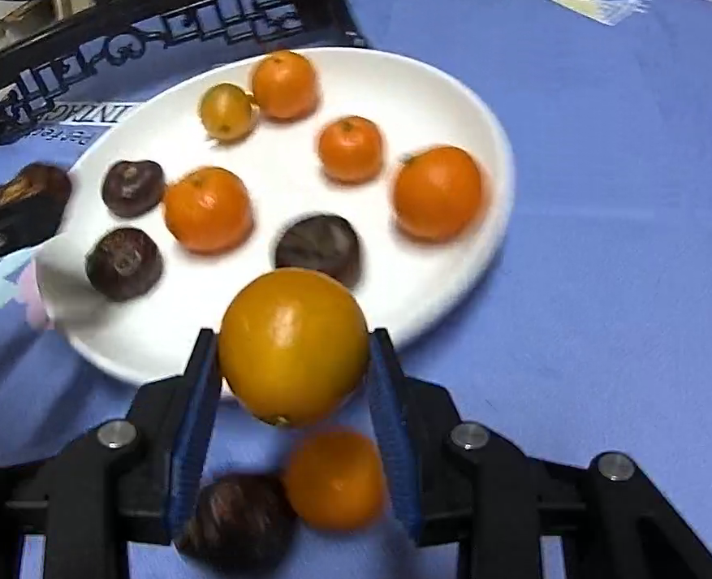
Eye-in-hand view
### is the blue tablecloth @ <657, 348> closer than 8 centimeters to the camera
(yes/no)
no

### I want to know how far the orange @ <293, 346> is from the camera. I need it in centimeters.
11.1 centimeters

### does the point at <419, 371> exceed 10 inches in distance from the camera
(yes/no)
no

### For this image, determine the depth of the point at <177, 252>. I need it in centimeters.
25.5 centimeters

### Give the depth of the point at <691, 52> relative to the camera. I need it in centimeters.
31.1 centimeters

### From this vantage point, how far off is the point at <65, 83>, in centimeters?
35.6 centimeters

